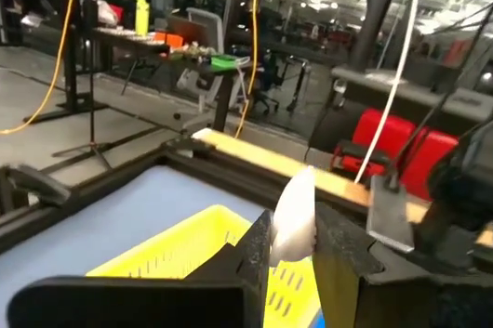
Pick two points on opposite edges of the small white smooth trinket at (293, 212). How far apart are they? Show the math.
Physical size: about 3.1 cm
Endpoints: (291, 261), (296, 172)
Size in pixels = sqrt((296 - 291)^2 + (261 - 172)^2) = 89 px
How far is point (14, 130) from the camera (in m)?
2.042
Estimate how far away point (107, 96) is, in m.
3.018
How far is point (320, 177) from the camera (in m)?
0.490
